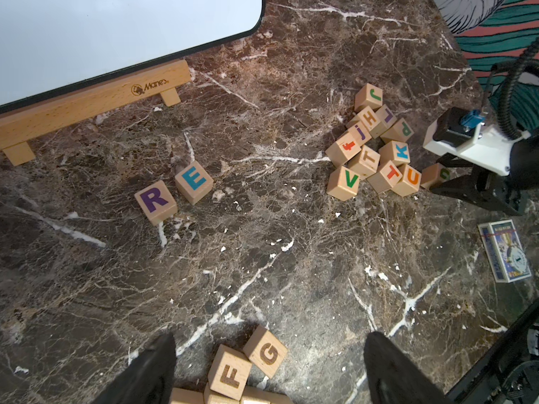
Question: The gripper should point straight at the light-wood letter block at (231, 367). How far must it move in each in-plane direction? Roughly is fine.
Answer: 3 cm left / 13 cm down

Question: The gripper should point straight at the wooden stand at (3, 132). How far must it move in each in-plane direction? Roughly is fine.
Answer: 21 cm left / 5 cm up

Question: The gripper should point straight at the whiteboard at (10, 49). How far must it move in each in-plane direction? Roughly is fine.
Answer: 19 cm left / 11 cm up

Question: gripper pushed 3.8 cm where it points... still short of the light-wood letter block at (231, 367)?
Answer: Yes

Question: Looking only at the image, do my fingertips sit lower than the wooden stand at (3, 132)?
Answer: Yes

